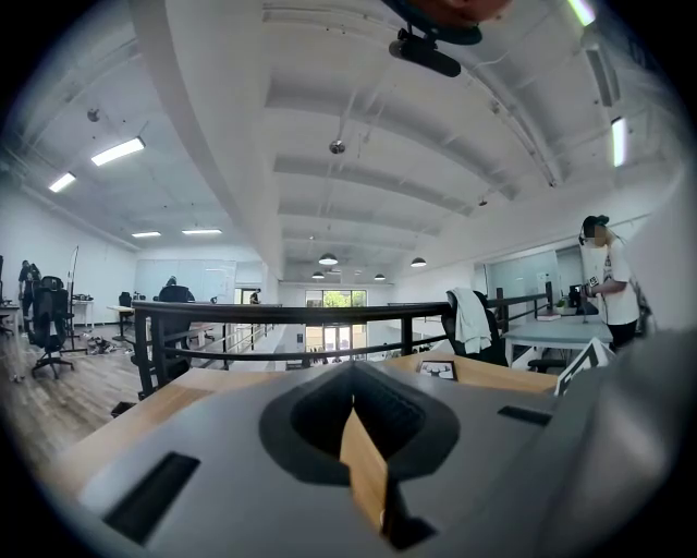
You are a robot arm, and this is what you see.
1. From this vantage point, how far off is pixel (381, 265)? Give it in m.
6.628 m
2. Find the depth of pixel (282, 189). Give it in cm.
343.6 cm
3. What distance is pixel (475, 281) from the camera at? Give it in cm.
459.5 cm
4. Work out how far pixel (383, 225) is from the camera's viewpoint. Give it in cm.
482.8 cm
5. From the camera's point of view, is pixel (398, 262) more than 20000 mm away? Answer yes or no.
no
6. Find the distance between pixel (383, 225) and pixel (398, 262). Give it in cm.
196.8 cm
